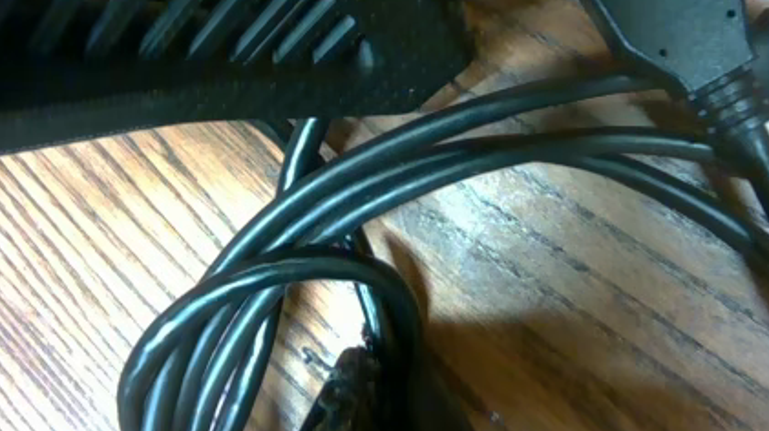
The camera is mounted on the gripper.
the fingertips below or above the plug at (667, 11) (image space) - Below.
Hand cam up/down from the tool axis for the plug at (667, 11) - Up.
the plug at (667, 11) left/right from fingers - Right by 1.3 in.
